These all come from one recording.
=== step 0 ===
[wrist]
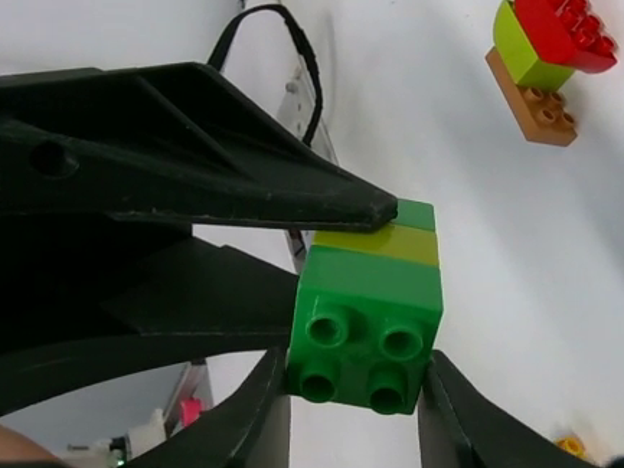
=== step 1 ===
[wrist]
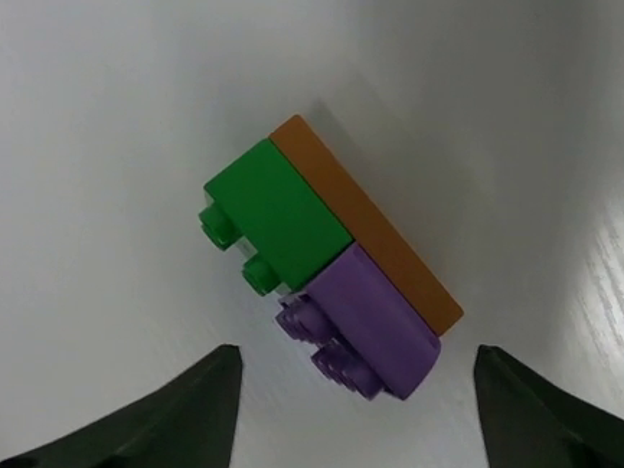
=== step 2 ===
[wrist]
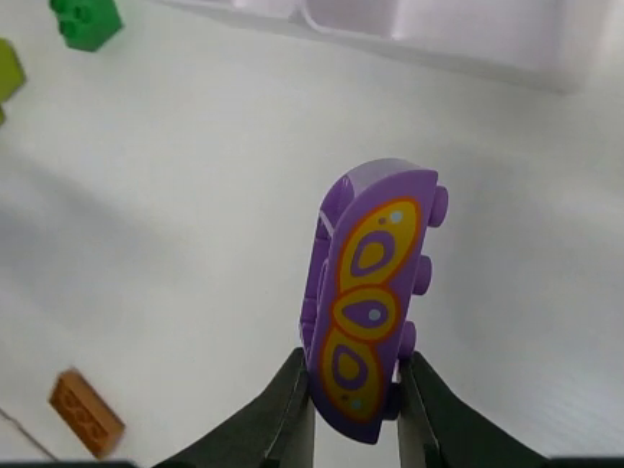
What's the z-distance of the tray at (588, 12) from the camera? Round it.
22 centimeters

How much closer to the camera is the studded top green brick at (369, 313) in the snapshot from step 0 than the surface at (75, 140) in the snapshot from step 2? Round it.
28 centimeters

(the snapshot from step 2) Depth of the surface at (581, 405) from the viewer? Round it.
24 centimeters

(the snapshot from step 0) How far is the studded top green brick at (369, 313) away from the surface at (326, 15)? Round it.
52 centimeters

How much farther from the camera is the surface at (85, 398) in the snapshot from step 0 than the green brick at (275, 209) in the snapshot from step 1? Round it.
102 centimeters

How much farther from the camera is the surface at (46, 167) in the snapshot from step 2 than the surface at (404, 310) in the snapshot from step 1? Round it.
29 centimeters

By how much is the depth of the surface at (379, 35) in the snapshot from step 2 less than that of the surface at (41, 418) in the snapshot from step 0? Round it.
86 centimeters

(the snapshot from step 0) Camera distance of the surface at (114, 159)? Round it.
13 centimeters

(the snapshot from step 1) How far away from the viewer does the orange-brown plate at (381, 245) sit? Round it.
13 centimeters

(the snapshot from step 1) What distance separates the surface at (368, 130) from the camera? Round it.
16 centimeters

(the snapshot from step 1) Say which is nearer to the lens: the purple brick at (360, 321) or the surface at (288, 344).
the purple brick at (360, 321)

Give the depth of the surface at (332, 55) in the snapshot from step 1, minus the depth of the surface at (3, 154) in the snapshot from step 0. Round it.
3 centimeters

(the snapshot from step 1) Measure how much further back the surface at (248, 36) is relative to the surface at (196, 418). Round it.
5 centimeters

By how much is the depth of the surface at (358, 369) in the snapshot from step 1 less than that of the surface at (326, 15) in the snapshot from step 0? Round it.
46 centimeters

